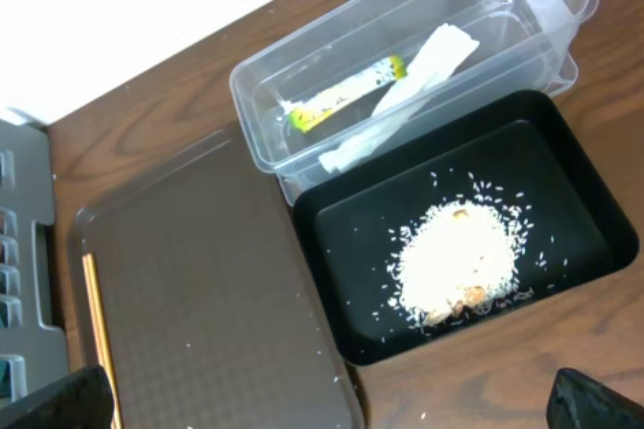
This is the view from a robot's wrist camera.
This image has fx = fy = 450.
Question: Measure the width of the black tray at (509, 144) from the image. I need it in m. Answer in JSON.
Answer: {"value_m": 0.191}

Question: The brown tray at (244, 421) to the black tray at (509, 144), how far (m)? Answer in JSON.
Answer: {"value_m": 0.393}

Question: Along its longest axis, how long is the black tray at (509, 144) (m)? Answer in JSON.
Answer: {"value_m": 0.280}

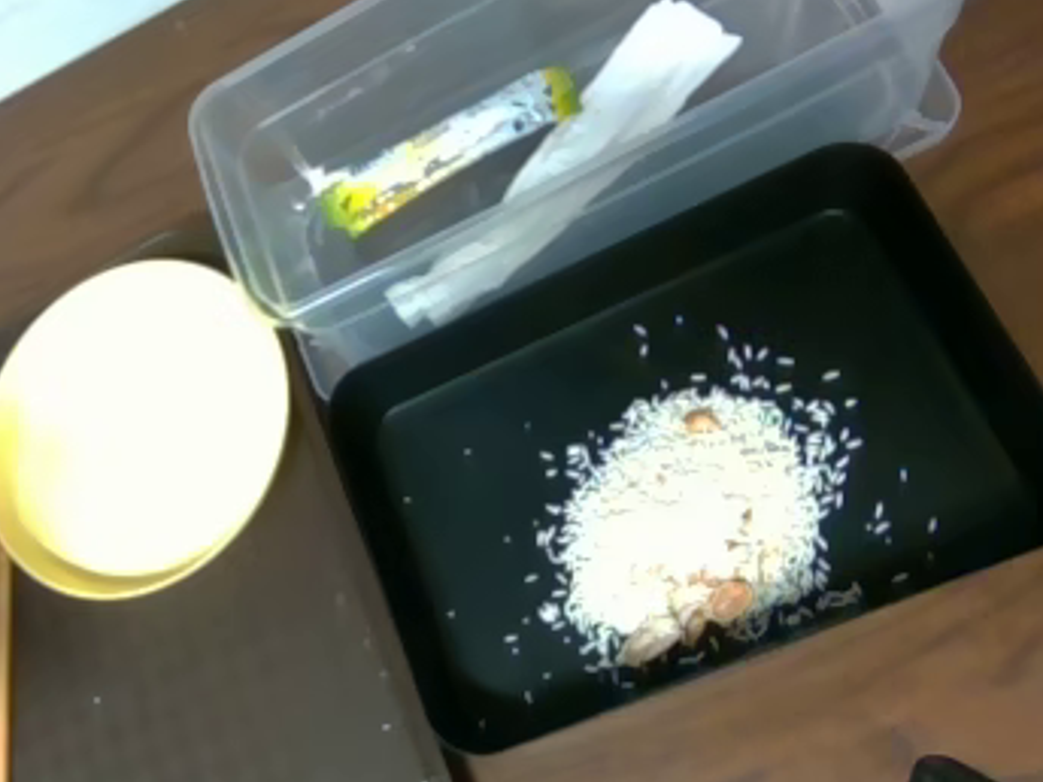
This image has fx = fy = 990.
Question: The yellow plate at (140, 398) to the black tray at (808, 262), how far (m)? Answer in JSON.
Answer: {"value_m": 0.345}

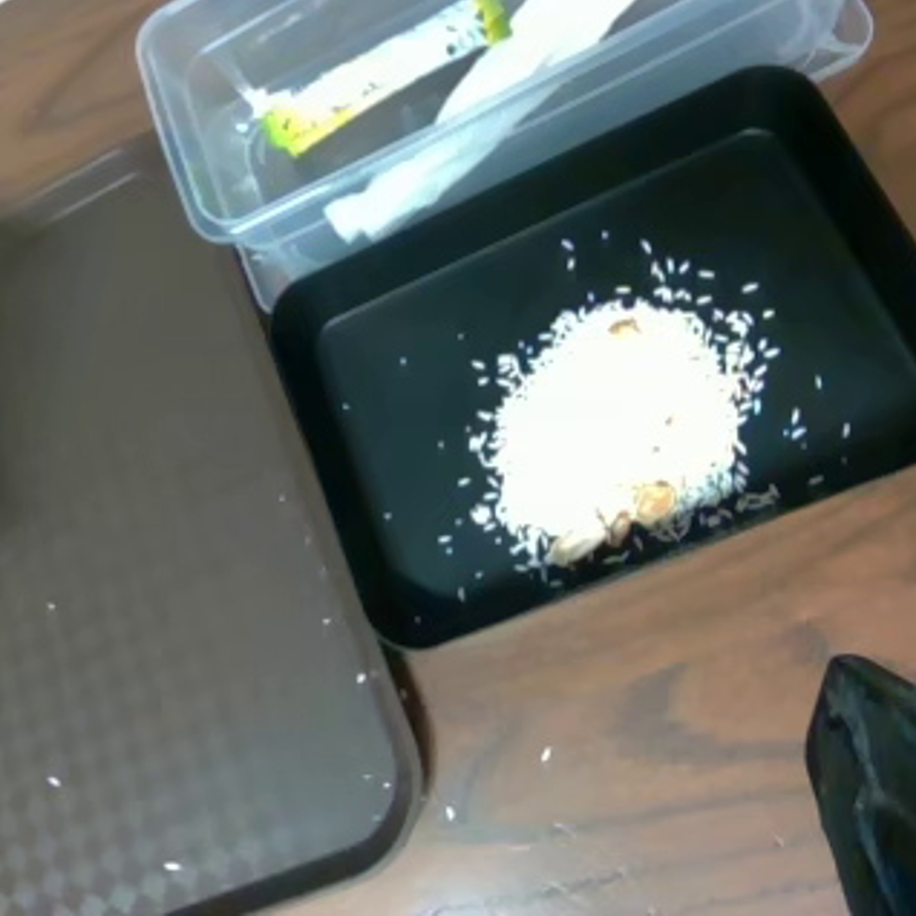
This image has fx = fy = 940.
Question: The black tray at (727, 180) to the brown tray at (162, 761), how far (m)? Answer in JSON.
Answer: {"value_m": 0.394}

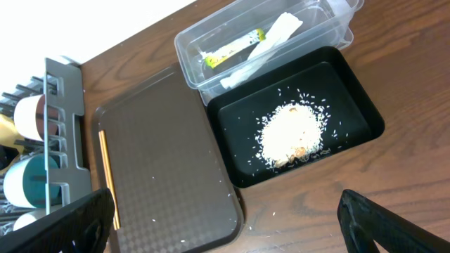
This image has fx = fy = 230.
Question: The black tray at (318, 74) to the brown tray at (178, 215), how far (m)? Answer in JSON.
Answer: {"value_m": 0.396}

